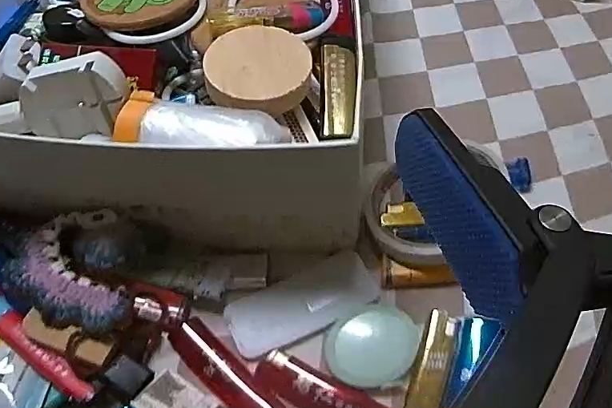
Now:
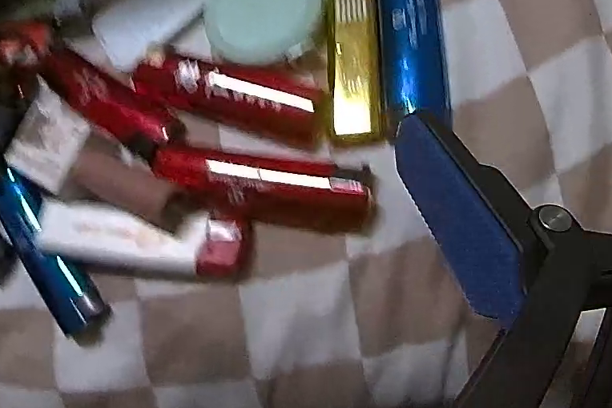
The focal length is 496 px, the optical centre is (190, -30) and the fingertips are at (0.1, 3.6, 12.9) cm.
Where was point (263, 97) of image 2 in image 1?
out of view
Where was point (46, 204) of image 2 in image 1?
out of view
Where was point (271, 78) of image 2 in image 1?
[363, 397]
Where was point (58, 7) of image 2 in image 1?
[200, 288]
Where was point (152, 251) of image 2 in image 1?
out of view
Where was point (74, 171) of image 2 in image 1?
out of view
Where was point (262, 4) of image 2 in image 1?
[373, 343]
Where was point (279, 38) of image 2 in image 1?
[379, 375]
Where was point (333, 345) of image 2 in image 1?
out of view
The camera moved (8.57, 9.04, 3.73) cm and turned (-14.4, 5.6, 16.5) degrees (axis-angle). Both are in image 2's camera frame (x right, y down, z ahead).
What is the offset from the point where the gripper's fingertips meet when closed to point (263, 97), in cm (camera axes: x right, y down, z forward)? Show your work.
Match in image 1: out of view, so can't triangulate
Depth ≈ 17.2 cm
Right of the camera = (x − centre x) × depth ÷ focal length = (263 − 190) × 17.2 ÷ 496 = 2.5 cm
Down from the camera = (y − centre y) × depth ÷ focal length = (97 − (-30)) × 17.2 ÷ 496 = 4.4 cm
From the fingertips = (right, down, depth) − fingertips = (2.5, 4.4, 17.2) − (0.1, 3.6, 12.9) = (2.4, 0.8, 4.3) cm
Between the fingers? no
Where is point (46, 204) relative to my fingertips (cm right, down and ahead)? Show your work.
Match in image 1: out of view, so can't triangulate
Depth ≈ 17.7 cm
Right of the camera ≈ -5.8 cm
Down from the camera ≈ 9.4 cm
From the fingertips = (right, down, depth) − fingertips = (-5.8, 9.4, 17.7) − (0.1, 3.6, 12.9) = (-5.9, 5.8, 4.8) cm
Between the fingers? no
